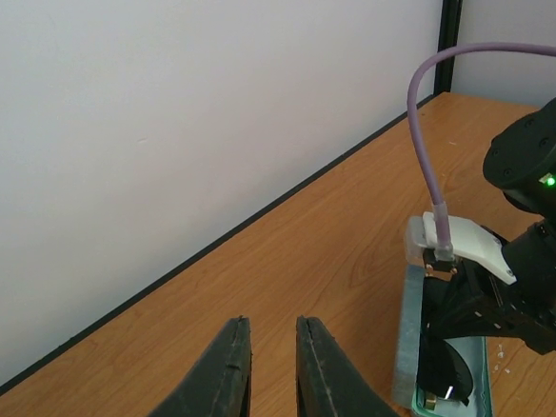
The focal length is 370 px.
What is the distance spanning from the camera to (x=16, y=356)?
1.438ft

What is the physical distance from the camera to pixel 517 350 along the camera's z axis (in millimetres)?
376

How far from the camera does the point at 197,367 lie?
2.63 inches

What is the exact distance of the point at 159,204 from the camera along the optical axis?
495 millimetres

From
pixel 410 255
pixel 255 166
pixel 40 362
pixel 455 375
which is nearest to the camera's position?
pixel 410 255

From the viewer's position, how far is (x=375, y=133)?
0.787 m

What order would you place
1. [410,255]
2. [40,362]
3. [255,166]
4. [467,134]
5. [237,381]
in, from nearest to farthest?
[237,381] → [410,255] → [40,362] → [255,166] → [467,134]

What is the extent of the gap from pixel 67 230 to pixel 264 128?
1.012ft

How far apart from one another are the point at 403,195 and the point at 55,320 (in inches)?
20.52

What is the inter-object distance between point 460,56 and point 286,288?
0.708 m

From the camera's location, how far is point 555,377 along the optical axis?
0.352 metres

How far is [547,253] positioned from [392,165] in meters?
0.406

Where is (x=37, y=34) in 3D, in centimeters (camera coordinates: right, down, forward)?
(-22.5, -16.2, 33.6)

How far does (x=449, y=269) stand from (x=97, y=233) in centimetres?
38.9

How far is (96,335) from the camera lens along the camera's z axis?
0.463 meters

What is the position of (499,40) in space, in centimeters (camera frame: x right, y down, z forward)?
(46.0, -35.0, 77.6)

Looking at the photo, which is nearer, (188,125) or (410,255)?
(410,255)

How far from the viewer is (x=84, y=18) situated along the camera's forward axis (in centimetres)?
35.7

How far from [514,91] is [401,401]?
746mm

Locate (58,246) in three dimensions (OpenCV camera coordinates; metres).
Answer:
(-0.255, 0.044, 0.423)

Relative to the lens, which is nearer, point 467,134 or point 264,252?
point 264,252

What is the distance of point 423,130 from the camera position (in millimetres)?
741

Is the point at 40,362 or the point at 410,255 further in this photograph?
the point at 40,362
